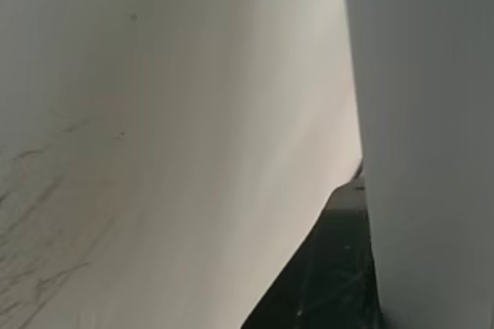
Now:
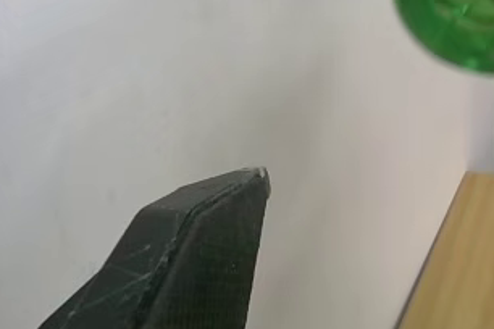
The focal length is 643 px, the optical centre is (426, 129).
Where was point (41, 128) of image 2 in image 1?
out of view
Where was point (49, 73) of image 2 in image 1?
out of view
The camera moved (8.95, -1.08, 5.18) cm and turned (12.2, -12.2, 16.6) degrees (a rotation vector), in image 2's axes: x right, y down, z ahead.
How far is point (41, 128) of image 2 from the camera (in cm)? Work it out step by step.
Match in image 1: out of view, so can't triangulate
Depth by eye ≈ 15.1 cm
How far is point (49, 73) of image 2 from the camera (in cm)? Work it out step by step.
Match in image 1: out of view, so can't triangulate
Depth by eye ≈ 15.2 cm
